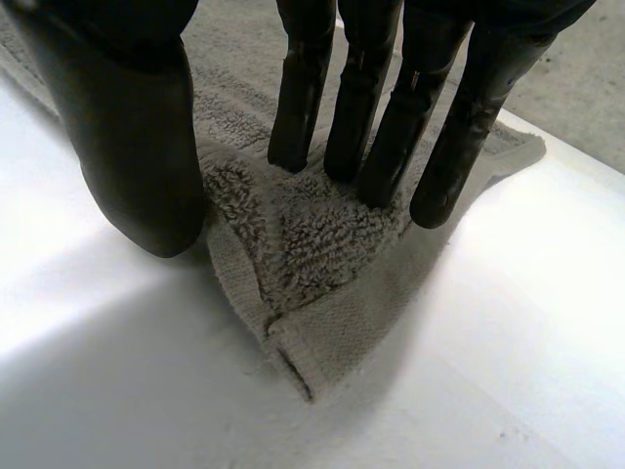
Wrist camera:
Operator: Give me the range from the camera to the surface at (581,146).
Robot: Roughly 20.6 inches
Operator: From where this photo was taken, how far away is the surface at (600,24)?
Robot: Roughly 18.7 inches
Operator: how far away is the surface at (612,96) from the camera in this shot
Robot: Roughly 19.3 inches
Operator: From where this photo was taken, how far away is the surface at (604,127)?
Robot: Roughly 19.9 inches
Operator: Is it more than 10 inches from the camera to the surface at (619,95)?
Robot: Yes
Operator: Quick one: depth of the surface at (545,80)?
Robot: Roughly 20.7 inches
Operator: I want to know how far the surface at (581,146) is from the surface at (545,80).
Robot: Roughly 4.1 inches
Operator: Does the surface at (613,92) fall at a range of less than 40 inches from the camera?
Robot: Yes
